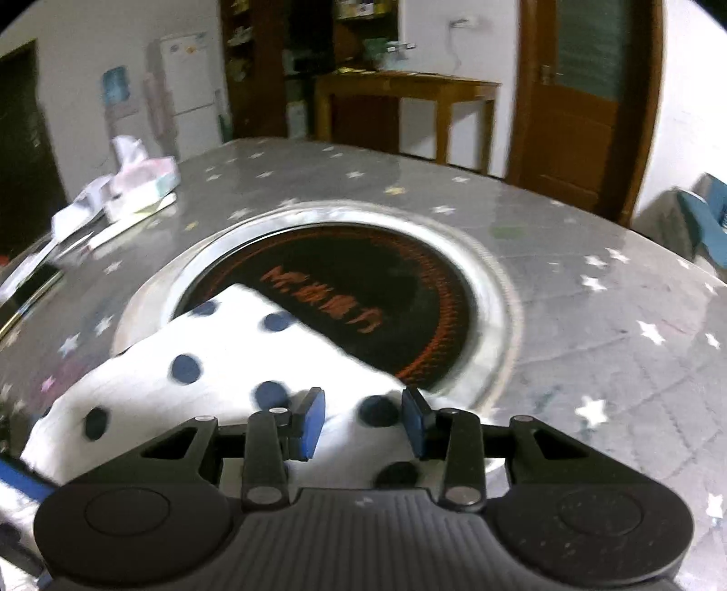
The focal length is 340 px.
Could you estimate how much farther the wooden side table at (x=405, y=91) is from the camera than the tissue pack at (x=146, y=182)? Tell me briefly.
I'd say 89.6 cm.

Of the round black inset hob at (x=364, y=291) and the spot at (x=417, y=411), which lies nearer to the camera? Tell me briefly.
That would be the spot at (x=417, y=411).

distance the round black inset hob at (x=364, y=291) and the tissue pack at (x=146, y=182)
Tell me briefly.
It comes to 34.3 cm.

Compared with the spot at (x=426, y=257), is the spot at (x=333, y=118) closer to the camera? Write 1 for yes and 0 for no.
0

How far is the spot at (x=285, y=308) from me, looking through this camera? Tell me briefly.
The spot at (x=285, y=308) sits about 24.8 cm away.

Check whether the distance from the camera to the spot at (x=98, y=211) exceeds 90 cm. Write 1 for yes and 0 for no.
0

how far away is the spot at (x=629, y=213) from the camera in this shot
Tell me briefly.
About 146.0 cm.

